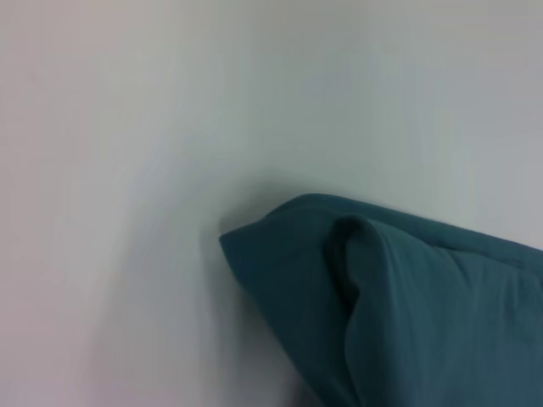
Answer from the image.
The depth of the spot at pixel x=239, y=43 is 25 centimetres.
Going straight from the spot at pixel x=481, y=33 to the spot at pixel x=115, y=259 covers 32 centimetres.
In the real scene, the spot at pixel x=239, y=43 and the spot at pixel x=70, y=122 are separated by 9 centimetres, point to point.
